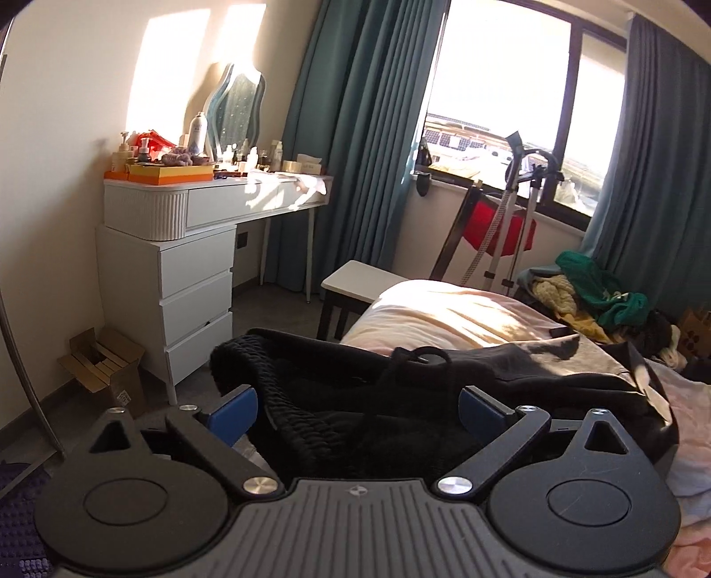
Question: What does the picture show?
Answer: It shows a sunlit bedroom with a black garment on a messy bed, a white dressing table with a mirror, blue-green curtains by a window, and a gripper in the foreground.

Question: Between pixel 390,80 and the bed at 449,315, what's the distance?
Answer: ~1.58 meters.

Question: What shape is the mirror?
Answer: The mirror is a tall, rounded shape with wavy edges.

Question: does the camera sit more than 1.9 meters from pixel 203,278
Yes or no?
Answer: No.

Question: hey which is further back, the bed at 449,315 or pixel 574,110
Answer: Pixel 574,110.

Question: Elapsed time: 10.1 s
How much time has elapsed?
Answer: 10.1 seconds have elapsed.

Question: Report the depth value at pixel 390,80.
Answer: ~1.55 meters.

